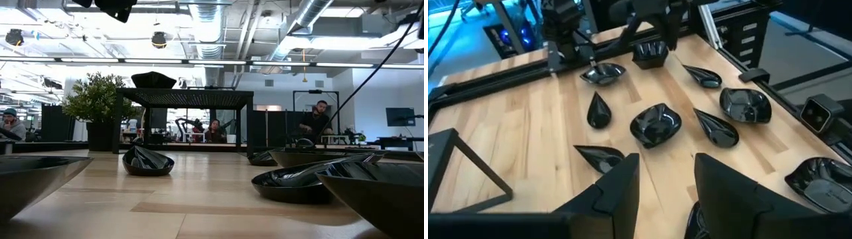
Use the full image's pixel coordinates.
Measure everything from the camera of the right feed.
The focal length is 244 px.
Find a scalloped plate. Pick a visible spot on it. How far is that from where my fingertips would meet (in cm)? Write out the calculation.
Where the fingertips would meet: at (669, 165), depth: about 11.0 cm
Scalloped plate: at (656, 126), depth: about 41.9 cm
Ahead = object depth - fingertip depth = 41.9 - 11.0 = 30.9 cm
Right of the fingertips: about 0.7 cm
Down from the fingertips: about -1.4 cm
Total distance = sqrt(ahead^2 + right^2 + down^2) = sqrt(30.9^2 + 0.7^2 + (-1.4)^2) = 30.9 cm
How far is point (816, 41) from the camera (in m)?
2.02
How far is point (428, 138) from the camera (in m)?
0.29
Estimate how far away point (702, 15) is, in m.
0.63
